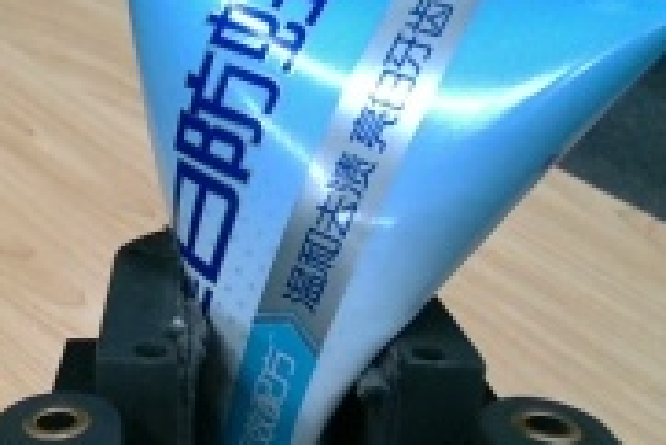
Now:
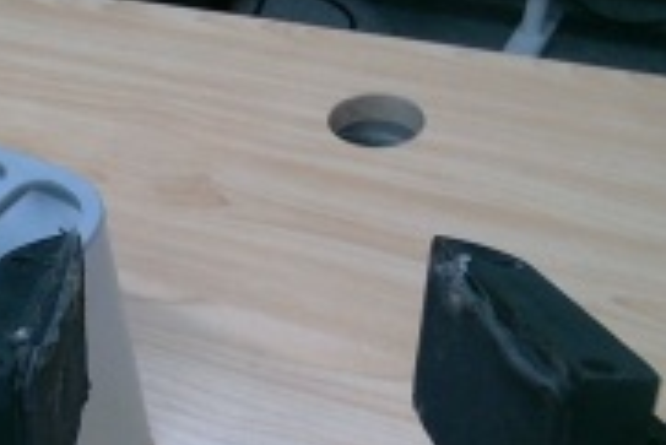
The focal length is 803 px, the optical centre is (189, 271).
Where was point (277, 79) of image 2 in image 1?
[635, 311]
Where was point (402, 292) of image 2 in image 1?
out of view
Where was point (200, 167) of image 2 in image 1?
hidden
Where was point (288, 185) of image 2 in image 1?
out of view
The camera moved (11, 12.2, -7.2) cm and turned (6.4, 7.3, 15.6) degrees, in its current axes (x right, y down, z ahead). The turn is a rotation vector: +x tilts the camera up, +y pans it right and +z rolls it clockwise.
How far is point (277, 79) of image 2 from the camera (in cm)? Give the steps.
Same point in image 1: (635, 311)
Lens distortion: small
Without the rotation = (635, 311) rotated by (-6.4, -7.3, -15.6) degrees = (518, 294)
Parallax in x = 518 - 277 = 241 px
Pixels from centre = 518 - 189 = 329 px
Depth = (focal length * move right - pixels from centre * move ahead) / parallax = (803 * 11 - 329 * (-7.2)) / 241 = (8833 - (-2368.8)) / 241 = 11201.8 / 241 = 46.5 cm
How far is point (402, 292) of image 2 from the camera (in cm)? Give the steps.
Same point in image 1: out of view, so can't triangulate
Estimated depth ≈ 33.3 cm
